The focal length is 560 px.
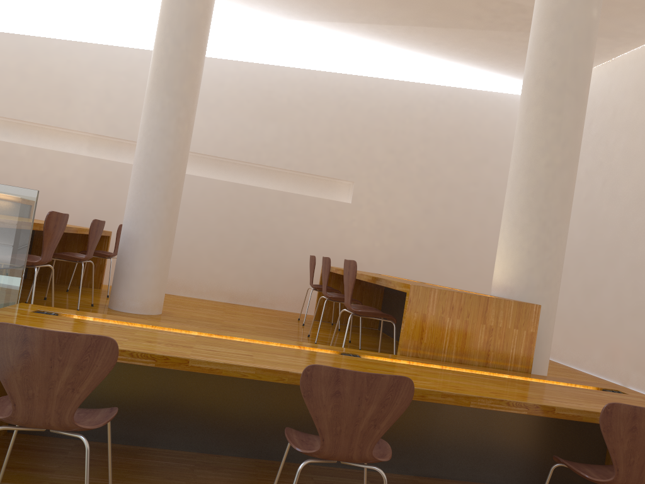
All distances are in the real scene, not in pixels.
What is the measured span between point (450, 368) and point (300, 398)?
2.55ft

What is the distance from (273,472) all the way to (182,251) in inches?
160

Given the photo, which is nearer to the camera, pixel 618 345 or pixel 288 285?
pixel 618 345

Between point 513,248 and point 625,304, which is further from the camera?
point 625,304

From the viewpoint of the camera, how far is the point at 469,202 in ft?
22.6

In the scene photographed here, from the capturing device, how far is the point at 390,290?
592 centimetres

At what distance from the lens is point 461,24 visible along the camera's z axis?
5.56 meters

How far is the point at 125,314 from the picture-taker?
435 centimetres

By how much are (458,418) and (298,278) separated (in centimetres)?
377

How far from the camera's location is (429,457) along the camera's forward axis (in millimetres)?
2930

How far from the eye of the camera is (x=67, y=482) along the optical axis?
7.29 ft

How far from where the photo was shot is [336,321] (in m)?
6.10

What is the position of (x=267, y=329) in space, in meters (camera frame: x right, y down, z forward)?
(-0.47, 0.75, 4.75)

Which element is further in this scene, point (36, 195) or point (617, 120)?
point (617, 120)

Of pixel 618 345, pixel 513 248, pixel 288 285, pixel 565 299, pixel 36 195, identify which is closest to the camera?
pixel 36 195

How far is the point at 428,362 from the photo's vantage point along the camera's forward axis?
2.86 m

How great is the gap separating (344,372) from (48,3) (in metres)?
6.28

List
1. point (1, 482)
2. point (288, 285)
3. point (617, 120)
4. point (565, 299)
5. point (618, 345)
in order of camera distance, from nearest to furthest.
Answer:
point (1, 482), point (618, 345), point (617, 120), point (565, 299), point (288, 285)

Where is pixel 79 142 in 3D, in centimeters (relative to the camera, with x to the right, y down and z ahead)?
(-279, -114, 641)

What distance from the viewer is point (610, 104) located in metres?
5.68

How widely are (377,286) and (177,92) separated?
296 cm

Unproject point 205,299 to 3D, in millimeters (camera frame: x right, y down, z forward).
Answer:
(-1342, 659, 6382)

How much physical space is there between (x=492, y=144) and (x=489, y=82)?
81 centimetres
